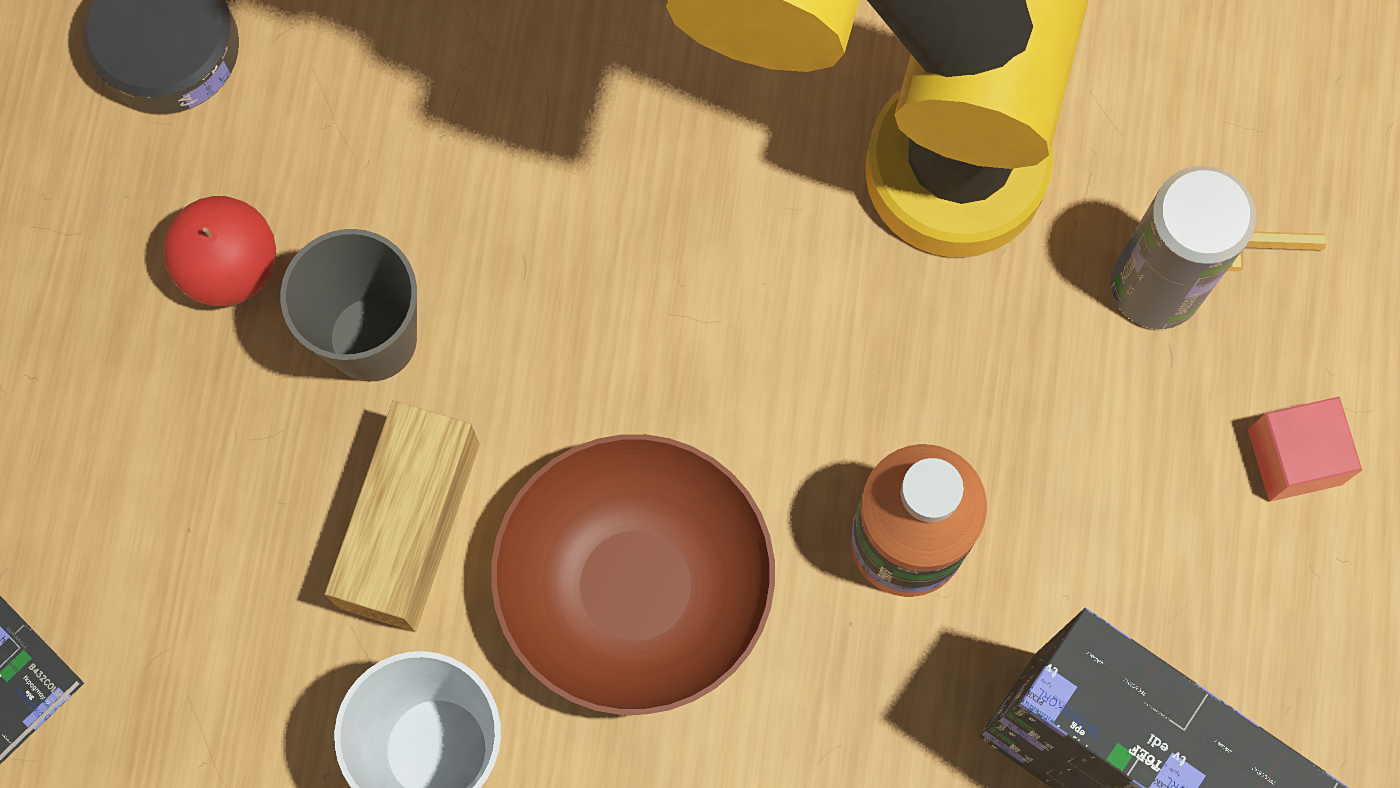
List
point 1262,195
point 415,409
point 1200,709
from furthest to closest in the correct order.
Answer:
1. point 1262,195
2. point 415,409
3. point 1200,709

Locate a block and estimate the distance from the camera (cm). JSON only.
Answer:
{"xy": [403, 516], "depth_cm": 121.0}

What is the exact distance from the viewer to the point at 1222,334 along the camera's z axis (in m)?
1.288

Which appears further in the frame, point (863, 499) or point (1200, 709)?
point (863, 499)

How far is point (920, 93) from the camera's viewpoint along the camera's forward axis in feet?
3.649

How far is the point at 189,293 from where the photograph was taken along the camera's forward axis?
1258mm

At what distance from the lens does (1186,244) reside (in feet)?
3.806

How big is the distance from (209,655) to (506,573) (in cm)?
17.4

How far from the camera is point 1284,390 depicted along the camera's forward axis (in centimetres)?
128.0

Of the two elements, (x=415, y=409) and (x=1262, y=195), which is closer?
(x=415, y=409)

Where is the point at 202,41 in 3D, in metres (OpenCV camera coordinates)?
(-0.285, -0.202, 1.294)

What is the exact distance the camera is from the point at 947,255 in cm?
129.3

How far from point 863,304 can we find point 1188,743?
34.2 cm

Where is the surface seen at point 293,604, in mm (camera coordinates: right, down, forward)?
(-225, 116, 1250)

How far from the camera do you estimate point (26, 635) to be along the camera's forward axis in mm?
1231

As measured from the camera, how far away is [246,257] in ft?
4.093

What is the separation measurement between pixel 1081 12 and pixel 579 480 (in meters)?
0.367

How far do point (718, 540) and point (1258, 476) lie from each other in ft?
1.002
